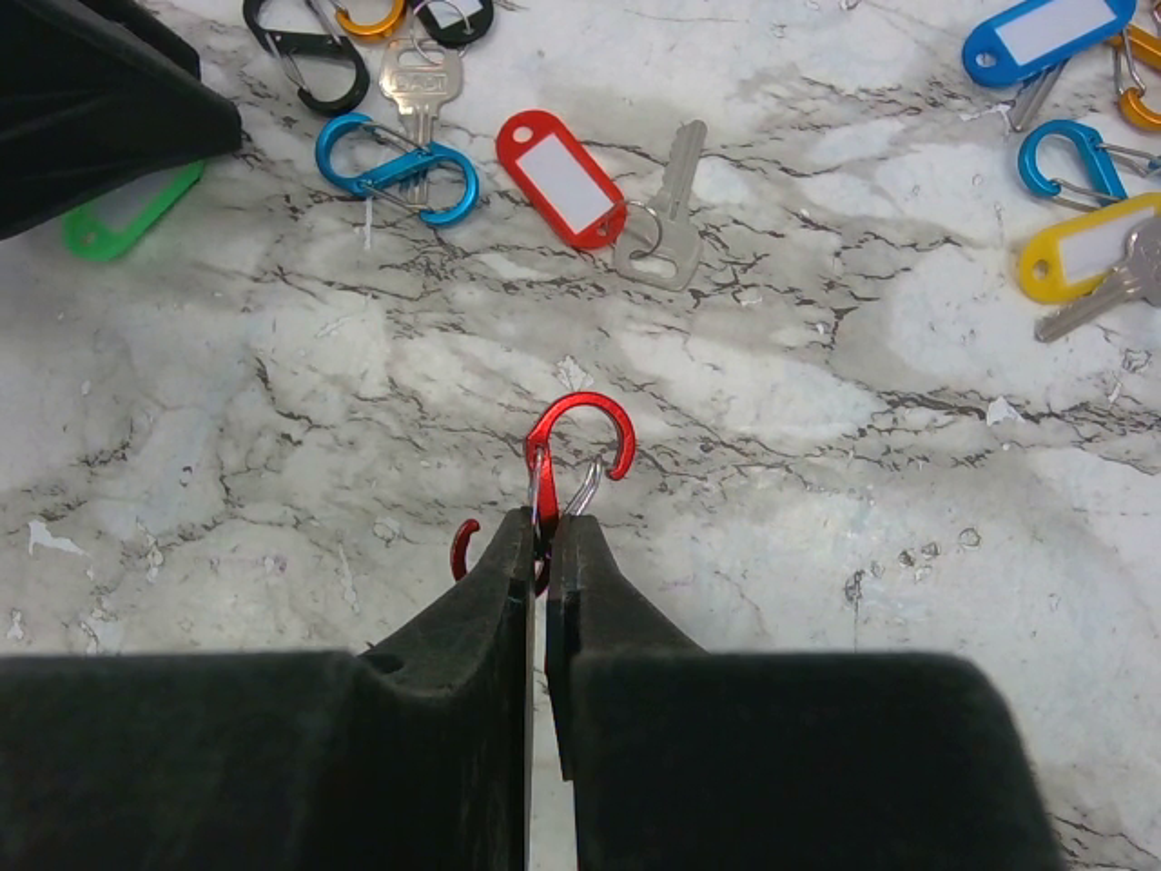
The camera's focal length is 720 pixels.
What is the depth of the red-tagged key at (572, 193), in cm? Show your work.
Physical size ≈ 4.9 cm
Edges: (510, 118), (612, 241)
Size in pixels = √((612 - 510)² + (241 - 118)²) = 160 px
Distance = focal length · physical size / size in pixels = 720 · 4.9 / 160 = 22.1 cm
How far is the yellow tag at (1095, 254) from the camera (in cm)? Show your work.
Physical size ≈ 1.9 cm
Edges: (1081, 217), (1104, 276)
Size in pixels = √((1104 - 1081)² + (276 - 217)²) = 63 px
Distance = focal length · physical size / size in pixels = 720 · 1.9 / 63 = 21.7 cm
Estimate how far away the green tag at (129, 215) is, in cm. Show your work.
Physical size ≈ 4.1 cm
Edges: (66, 246), (189, 188)
Size in pixels = √((189 - 66)² + (246 - 188)²) = 136 px
Distance = focal length · physical size / size in pixels = 720 · 4.1 / 136 = 21.7 cm
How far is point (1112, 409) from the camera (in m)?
0.203
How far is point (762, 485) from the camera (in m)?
0.202
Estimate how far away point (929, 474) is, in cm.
20.2
